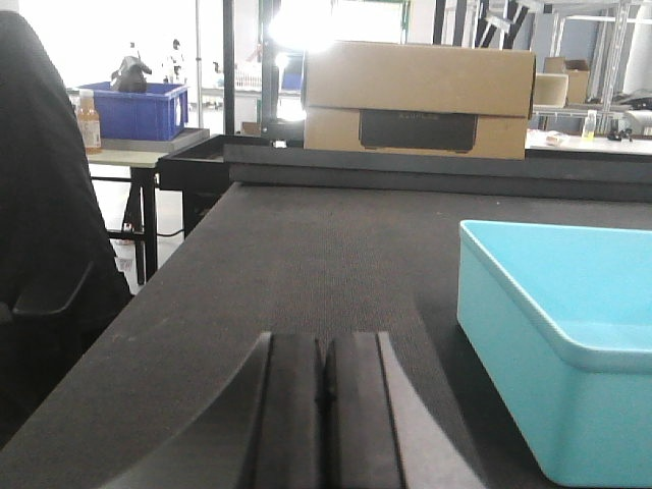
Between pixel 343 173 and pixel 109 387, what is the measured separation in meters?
0.73

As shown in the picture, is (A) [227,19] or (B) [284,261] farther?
(A) [227,19]

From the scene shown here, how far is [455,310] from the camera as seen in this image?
1.738ft

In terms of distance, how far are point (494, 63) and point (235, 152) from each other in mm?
552

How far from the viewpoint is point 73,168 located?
993 millimetres

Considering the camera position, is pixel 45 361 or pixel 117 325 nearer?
pixel 117 325

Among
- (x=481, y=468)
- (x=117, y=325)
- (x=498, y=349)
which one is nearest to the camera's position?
(x=481, y=468)

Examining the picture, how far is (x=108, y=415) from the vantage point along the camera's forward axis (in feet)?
1.18

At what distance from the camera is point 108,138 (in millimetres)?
1594

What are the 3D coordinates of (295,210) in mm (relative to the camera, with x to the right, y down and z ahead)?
(-29, -20, 890)

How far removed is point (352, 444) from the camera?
0.247ft

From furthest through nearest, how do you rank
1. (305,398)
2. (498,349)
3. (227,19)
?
1. (227,19)
2. (498,349)
3. (305,398)

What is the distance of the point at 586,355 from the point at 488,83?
853 mm

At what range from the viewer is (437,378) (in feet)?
1.34

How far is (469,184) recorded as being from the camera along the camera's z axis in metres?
1.05

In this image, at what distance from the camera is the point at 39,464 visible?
1.030 ft

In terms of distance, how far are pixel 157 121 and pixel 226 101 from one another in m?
0.39

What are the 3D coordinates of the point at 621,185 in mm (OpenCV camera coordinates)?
(635, -73, 1037)

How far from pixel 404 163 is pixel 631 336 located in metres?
0.61

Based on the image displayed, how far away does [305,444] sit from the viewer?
0.08 meters

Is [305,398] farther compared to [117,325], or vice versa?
[117,325]

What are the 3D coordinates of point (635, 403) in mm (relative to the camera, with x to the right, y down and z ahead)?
(180, 101, 280)

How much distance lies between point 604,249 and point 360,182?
60.0 centimetres
